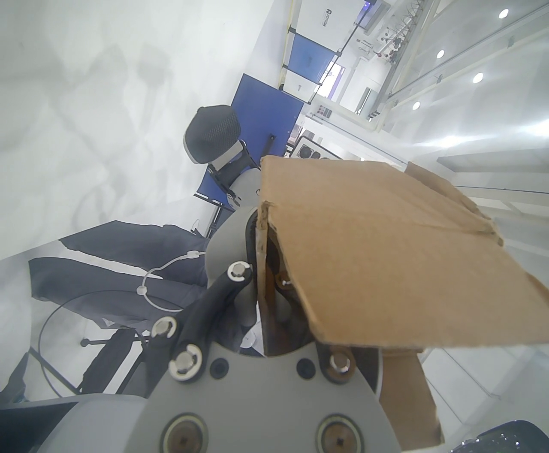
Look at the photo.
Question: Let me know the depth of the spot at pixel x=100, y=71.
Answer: About 162 mm

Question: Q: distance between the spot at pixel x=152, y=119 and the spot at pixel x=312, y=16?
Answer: About 4418 mm

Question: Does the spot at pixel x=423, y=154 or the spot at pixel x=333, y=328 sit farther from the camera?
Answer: The spot at pixel x=423, y=154

